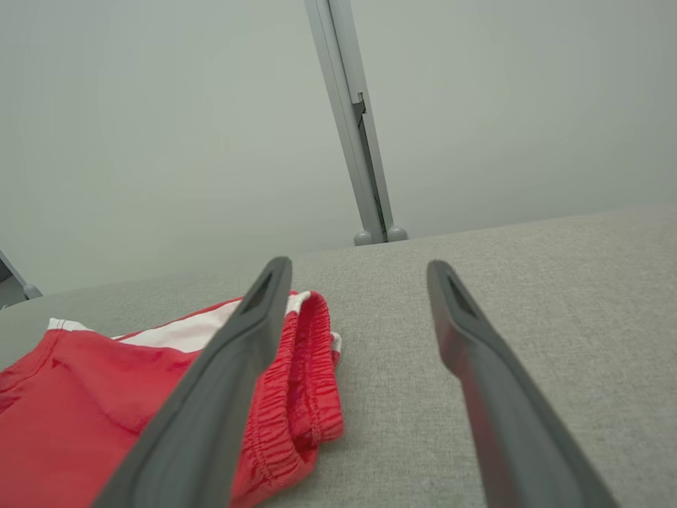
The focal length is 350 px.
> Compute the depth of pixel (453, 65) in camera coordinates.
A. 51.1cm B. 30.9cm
A. 51.1cm
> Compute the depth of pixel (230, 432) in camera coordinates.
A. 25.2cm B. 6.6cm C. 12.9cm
B. 6.6cm
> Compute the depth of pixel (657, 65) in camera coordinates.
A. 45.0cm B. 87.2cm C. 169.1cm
A. 45.0cm
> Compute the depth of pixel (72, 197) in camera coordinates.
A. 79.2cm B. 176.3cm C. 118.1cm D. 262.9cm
A. 79.2cm
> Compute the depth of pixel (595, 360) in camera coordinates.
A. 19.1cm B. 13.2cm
A. 19.1cm
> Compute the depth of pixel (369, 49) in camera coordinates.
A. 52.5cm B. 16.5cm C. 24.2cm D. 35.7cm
A. 52.5cm
